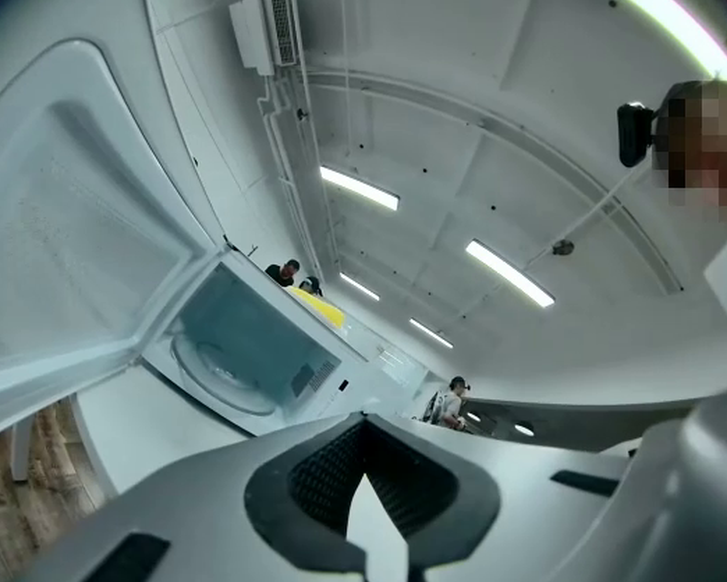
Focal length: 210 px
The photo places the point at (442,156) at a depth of 2.37 metres.
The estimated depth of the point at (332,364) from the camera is 0.40 metres.
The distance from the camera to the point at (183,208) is 0.15 metres.
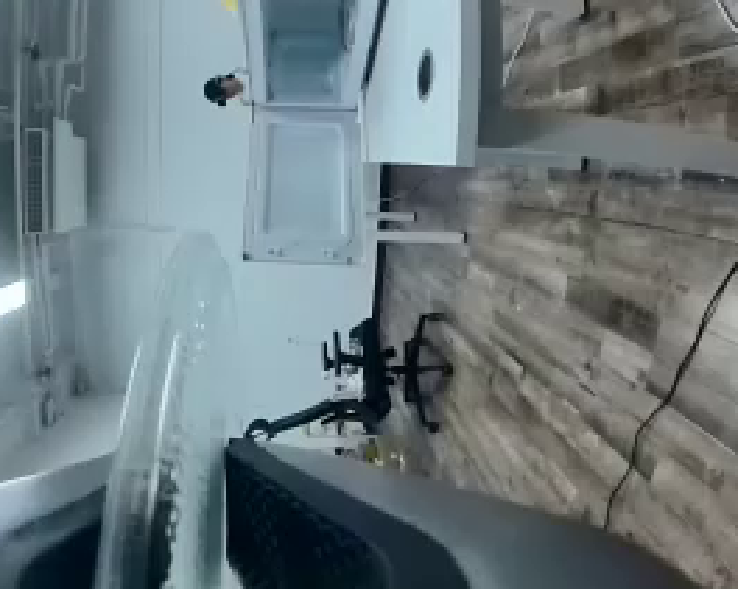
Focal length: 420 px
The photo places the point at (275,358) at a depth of 3.63 metres.
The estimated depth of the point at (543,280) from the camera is 1.54 metres.
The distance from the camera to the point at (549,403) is 1.48 metres.
